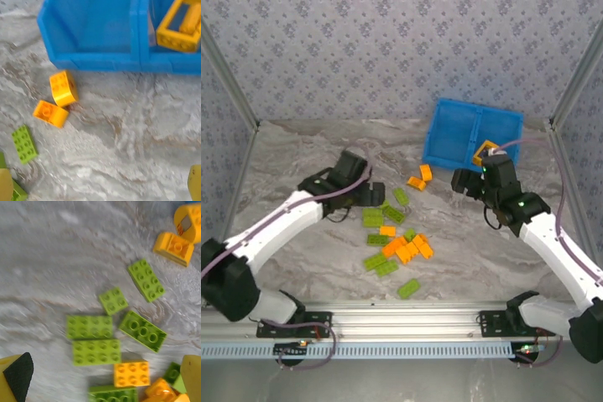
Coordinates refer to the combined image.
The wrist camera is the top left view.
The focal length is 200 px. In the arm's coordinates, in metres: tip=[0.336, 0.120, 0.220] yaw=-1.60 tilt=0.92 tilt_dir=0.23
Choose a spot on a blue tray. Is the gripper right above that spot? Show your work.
Blue tray: at (92, 60)
Where the gripper would land: (149, 186)
Gap right in the image ≈ -0.056 m
Gap up in the image ≈ 0.177 m
Image right, in the arm's axes = (cos(yaw), sin(yaw)) = (cos(-1.60), sin(-1.60)) = (-0.029, -1.000)
Image up, in the arm's axes = (-sin(yaw), cos(yaw)) = (1.000, -0.029)
Move = gap right × image right + gap up × image up = -0.056 × (-0.029, -1.000) + 0.177 × (1.000, -0.029) = (0.179, 0.051) m
Goal = tip + move = (0.336, 0.120) + (0.179, 0.051) = (0.515, 0.171) m
Length of the move = √(0.179² + 0.051²) = 0.186 m
Lined up (within 0.02 m)? 0.186 ≥ 0.02, so no
